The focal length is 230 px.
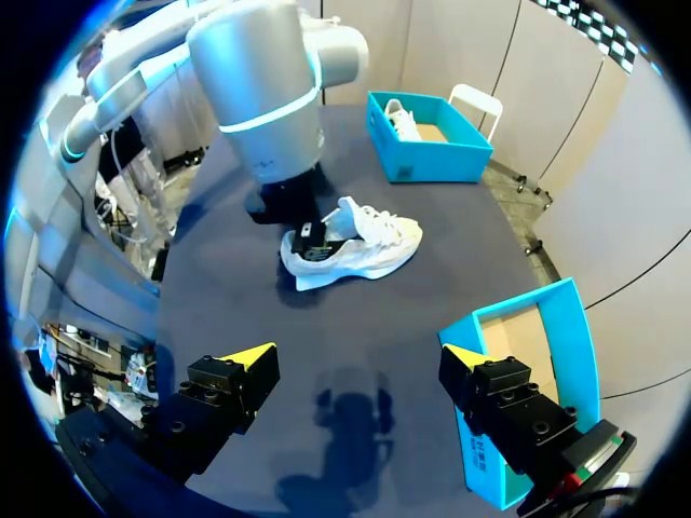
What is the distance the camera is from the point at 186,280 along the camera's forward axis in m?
0.435

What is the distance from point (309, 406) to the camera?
343mm

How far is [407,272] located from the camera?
1.554 ft

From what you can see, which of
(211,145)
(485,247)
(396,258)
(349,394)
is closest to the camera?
(349,394)

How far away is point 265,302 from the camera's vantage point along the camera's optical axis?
1.402 ft

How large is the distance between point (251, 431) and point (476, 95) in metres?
2.236

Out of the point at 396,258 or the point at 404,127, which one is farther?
the point at 404,127

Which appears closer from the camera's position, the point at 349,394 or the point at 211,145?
the point at 349,394

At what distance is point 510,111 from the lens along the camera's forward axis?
1342 millimetres

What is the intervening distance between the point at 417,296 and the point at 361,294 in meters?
0.114

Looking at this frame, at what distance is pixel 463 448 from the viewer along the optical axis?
297mm

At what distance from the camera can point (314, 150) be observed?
8.10 inches

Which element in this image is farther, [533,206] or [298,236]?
[533,206]

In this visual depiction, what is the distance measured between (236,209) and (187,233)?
0.548 feet

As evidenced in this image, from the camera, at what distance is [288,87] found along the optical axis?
134mm

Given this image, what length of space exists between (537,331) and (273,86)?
646 mm

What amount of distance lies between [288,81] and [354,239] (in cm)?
31.4

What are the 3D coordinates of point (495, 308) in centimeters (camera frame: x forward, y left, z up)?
(29.7, -20.4, -6.4)

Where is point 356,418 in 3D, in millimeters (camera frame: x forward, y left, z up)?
(338, 6, -271)

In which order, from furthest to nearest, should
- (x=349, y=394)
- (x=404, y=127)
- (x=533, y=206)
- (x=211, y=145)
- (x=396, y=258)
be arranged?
(x=533, y=206)
(x=211, y=145)
(x=404, y=127)
(x=396, y=258)
(x=349, y=394)

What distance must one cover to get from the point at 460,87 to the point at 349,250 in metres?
1.846

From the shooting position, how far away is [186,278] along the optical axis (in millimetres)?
436

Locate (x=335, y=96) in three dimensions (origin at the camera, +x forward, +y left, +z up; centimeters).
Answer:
(148.3, 20.4, 138.9)
